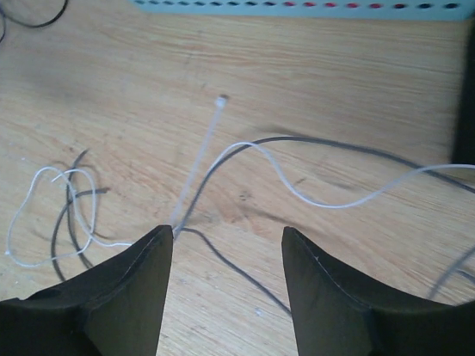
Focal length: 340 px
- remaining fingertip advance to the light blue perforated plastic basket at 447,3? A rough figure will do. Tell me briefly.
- 14 cm in the pointing direction.
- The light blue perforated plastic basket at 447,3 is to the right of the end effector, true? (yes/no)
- Yes.
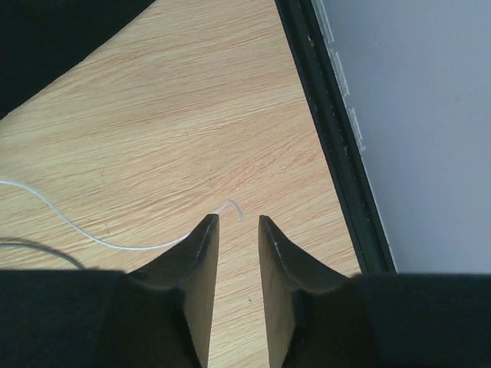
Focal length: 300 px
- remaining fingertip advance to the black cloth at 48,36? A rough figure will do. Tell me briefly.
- 15 cm in the pointing direction.
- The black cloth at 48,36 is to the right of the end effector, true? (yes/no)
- No.
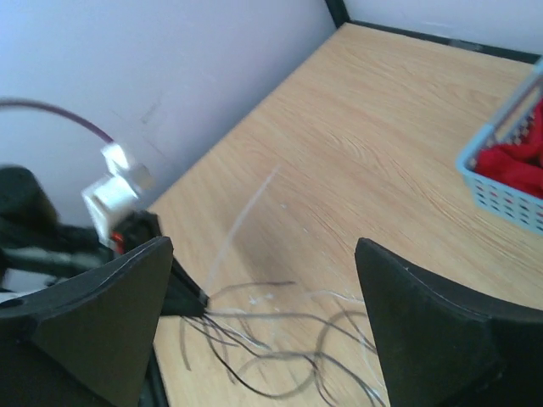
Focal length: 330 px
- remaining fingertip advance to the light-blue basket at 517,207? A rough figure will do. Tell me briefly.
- 13 cm in the pointing direction.
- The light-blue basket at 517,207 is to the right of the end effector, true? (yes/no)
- Yes.
